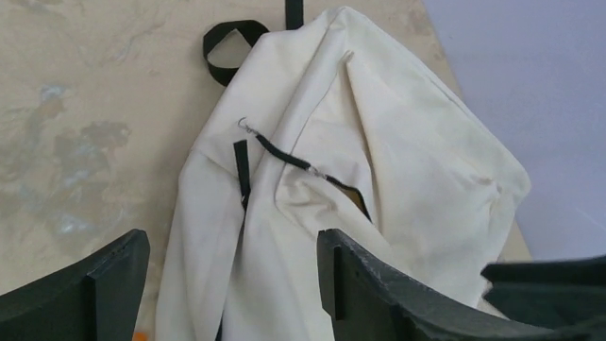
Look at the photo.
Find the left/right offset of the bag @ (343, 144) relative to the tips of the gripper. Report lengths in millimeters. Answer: right 82mm
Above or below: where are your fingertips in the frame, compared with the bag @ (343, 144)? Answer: below
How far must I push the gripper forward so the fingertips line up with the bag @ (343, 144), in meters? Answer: approx. 0.176m
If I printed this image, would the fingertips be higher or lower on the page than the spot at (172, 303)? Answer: higher
